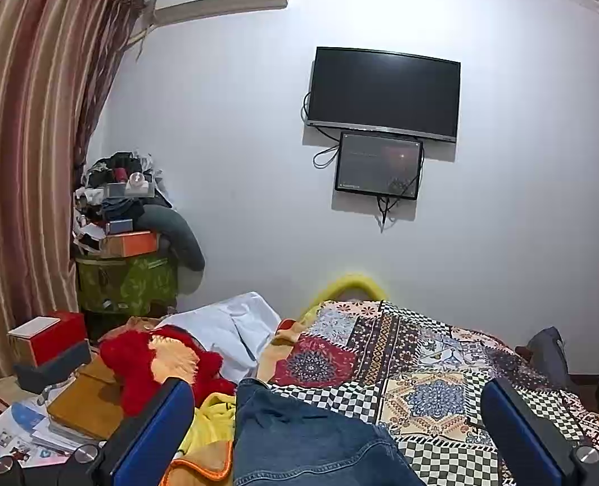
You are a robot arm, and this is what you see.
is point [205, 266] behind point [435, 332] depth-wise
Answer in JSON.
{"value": true}
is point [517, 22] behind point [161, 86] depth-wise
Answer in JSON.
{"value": false}
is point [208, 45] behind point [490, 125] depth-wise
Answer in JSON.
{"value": true}
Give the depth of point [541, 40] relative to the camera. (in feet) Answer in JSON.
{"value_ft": 4.5}
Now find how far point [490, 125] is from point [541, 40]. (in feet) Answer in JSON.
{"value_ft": 2.3}
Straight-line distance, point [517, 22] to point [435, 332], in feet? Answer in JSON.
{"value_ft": 6.0}
